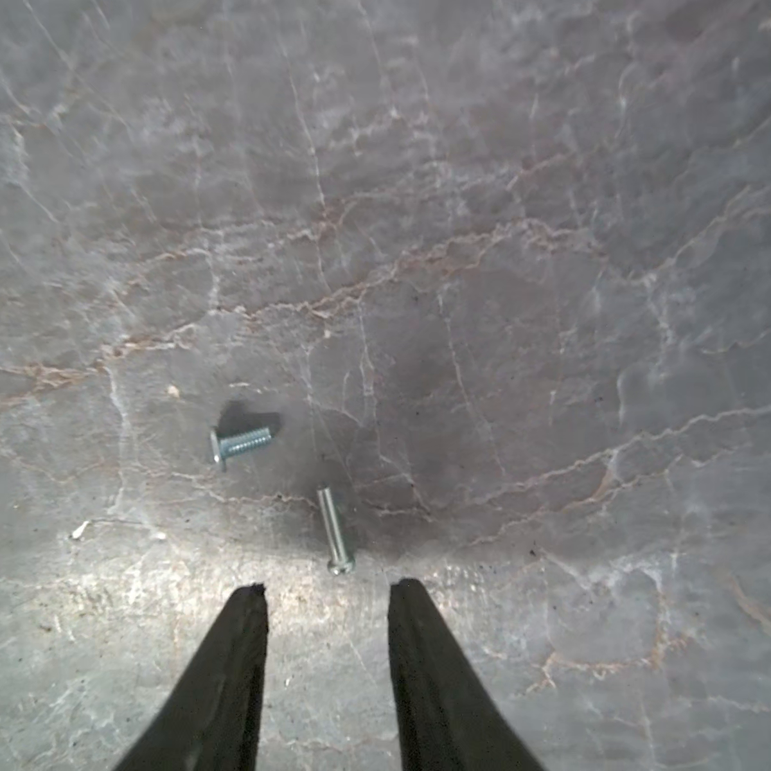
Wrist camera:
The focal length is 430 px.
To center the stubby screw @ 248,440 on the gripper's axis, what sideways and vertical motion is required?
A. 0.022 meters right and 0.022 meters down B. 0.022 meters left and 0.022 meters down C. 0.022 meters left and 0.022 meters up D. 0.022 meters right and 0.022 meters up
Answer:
C.
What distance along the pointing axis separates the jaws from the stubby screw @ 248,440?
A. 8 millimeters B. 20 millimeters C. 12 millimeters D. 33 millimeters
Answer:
D.
